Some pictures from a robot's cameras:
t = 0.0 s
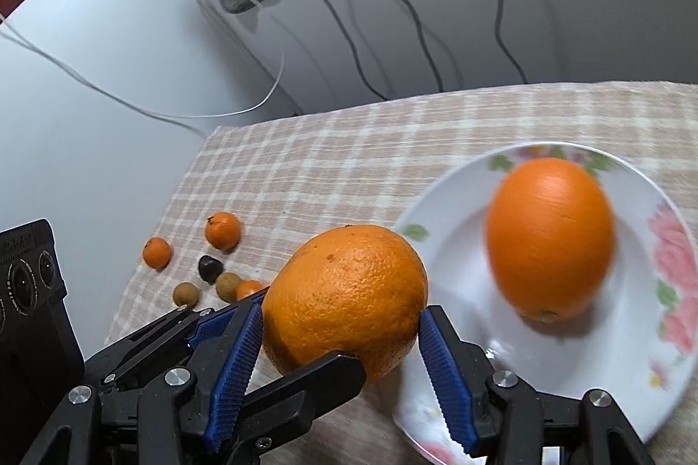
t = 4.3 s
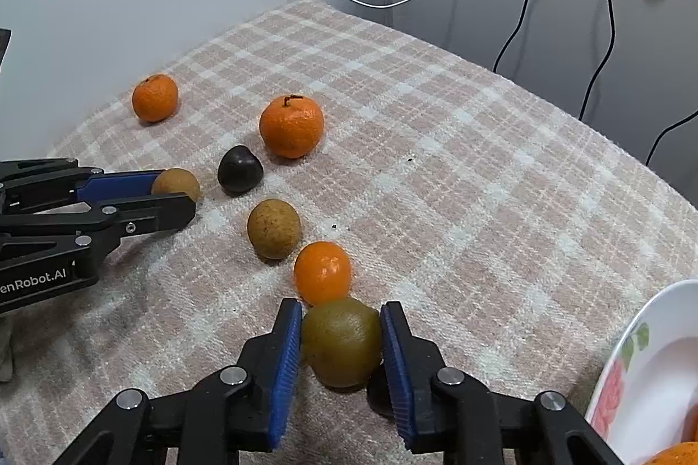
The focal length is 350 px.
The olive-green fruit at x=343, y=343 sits 11.0 centimeters from the camera.
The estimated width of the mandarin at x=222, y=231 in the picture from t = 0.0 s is 3.8 centimeters.
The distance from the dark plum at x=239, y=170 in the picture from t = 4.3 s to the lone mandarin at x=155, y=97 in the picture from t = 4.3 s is 11.4 centimeters.
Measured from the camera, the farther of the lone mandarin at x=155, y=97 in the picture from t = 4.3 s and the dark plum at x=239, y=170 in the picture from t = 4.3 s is the lone mandarin.
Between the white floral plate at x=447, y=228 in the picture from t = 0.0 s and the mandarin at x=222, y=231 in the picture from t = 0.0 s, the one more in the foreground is the white floral plate.
